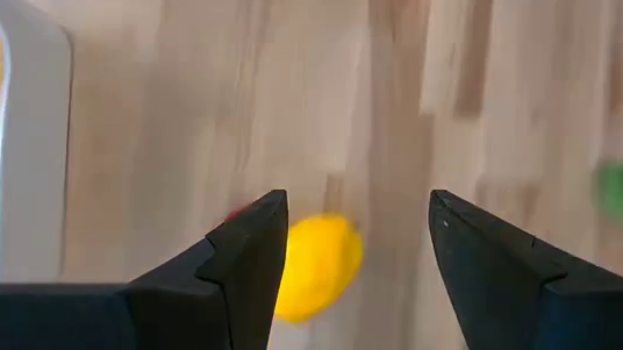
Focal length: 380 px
What distance is the yellow fruit at (317, 266) from the robot's fingertips? Answer: 10.0 centimetres
In this picture, the white bin at (26, 141) is left of the gripper or right? Answer: Left
what's the forward distance to the white bin at (26, 141) from the fingertips along the tool axis Answer: 8.6 centimetres
